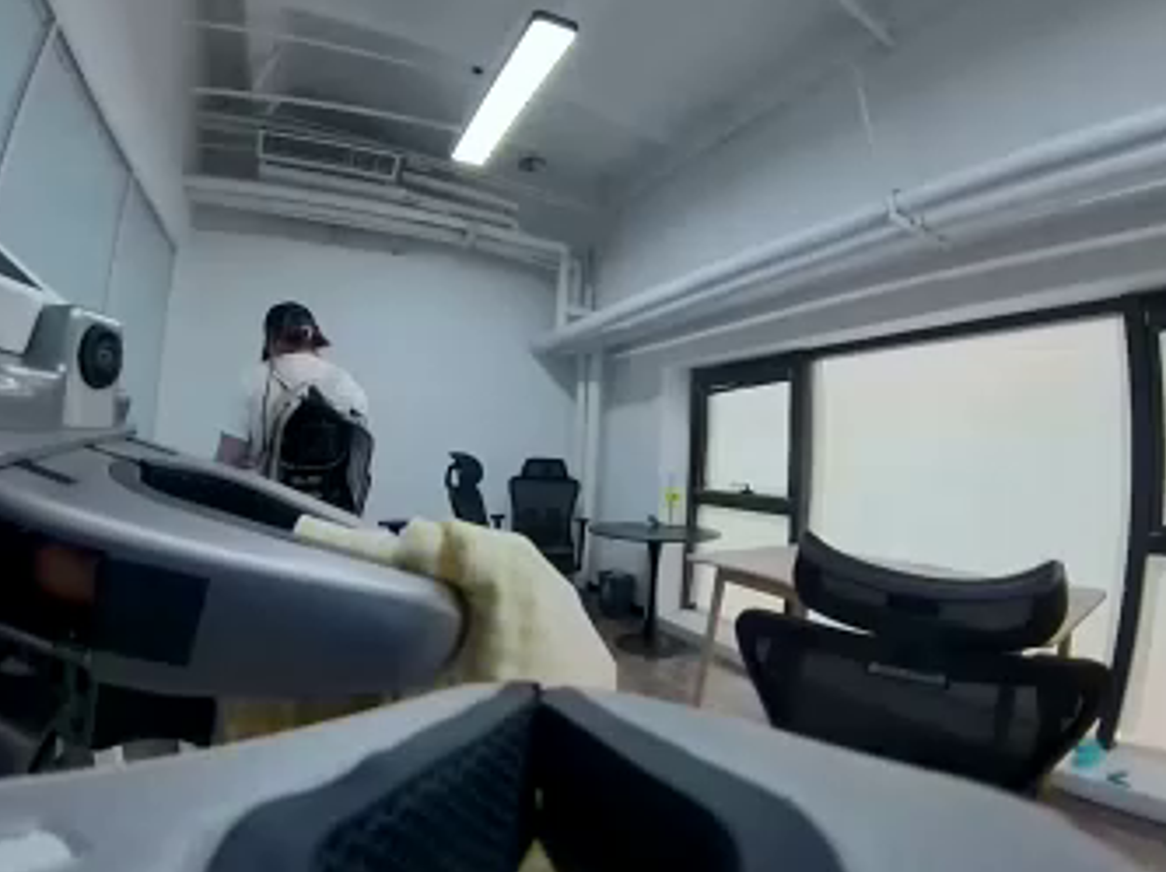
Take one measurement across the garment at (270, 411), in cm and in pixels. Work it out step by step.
Physical size ≈ 49.0 cm
Endpoints: (227, 431), (351, 375)
Size in pixels = √((351 - 227)² + (431 - 375)²) = 136 px
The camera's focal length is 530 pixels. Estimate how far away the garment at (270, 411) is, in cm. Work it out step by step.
Distance from the camera = focal length × physical size / size in pixels = 530 × 49.0 / 136 = 191.0 cm
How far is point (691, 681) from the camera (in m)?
2.87
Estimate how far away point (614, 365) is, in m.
4.51
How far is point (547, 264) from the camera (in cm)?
444.0
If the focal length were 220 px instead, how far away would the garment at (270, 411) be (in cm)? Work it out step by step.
Distance from the camera = focal length × physical size / size in pixels = 220 × 49.0 / 136 = 79.3 cm
